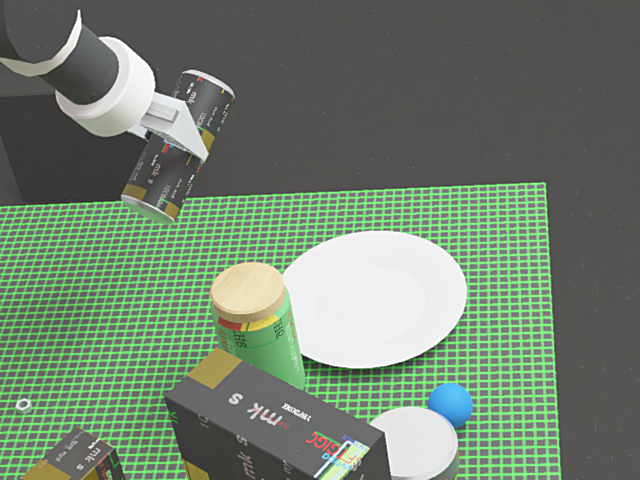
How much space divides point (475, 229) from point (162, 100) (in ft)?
1.350

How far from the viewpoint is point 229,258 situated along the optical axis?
1512mm

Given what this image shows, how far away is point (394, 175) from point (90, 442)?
200.0 cm

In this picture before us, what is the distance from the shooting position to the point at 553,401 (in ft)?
4.313

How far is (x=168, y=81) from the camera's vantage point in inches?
134.12

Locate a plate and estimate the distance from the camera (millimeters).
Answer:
(373,298), 1436 millimeters

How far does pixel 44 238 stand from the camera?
157.3 cm

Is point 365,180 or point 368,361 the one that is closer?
point 368,361

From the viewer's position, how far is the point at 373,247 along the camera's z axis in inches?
58.26

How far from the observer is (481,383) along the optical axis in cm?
134.1

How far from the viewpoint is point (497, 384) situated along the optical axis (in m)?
1.338

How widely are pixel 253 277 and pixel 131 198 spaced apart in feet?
0.419

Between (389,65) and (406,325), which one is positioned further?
(389,65)

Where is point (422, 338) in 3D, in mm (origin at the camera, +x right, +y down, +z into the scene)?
(96, 92, 1376)

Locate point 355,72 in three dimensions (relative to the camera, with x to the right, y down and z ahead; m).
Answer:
(0.080, -0.379, 3.340)

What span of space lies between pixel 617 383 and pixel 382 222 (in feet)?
3.786

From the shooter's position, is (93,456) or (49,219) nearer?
(93,456)

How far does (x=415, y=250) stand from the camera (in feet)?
4.813
